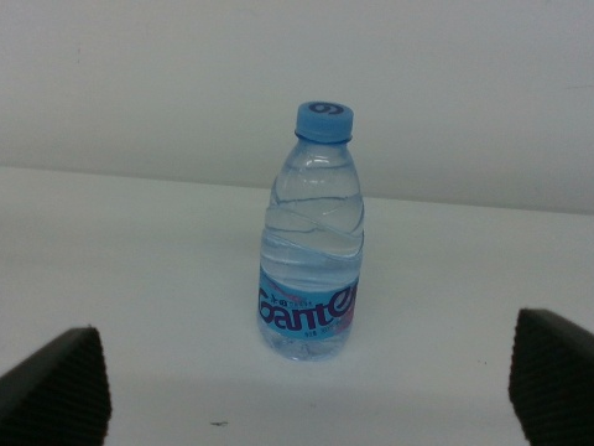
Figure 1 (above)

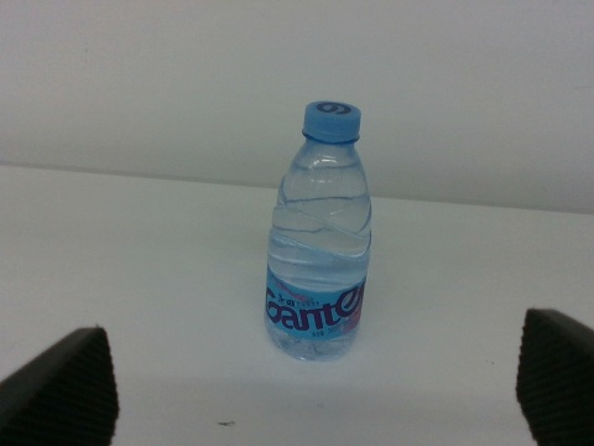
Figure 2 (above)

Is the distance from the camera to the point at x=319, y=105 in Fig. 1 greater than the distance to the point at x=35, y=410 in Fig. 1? yes
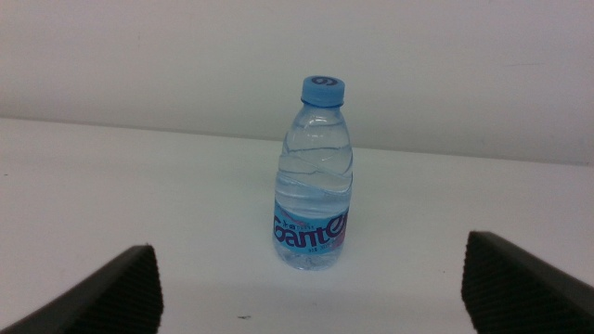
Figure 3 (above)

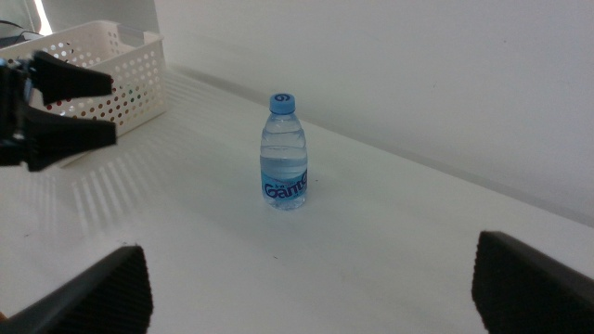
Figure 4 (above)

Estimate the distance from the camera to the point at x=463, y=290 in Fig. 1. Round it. 0.48 meters
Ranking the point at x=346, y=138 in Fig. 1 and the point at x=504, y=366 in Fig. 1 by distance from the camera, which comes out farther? the point at x=504, y=366 in Fig. 1
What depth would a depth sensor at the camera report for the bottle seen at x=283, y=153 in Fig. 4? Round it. 0.55 meters
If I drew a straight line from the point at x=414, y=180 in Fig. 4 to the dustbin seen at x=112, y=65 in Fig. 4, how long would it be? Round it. 0.53 meters
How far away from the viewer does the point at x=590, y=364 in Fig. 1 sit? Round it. 0.10 meters
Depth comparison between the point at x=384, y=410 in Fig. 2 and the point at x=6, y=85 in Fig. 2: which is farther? the point at x=6, y=85 in Fig. 2
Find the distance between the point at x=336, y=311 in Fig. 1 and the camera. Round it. 0.35 meters
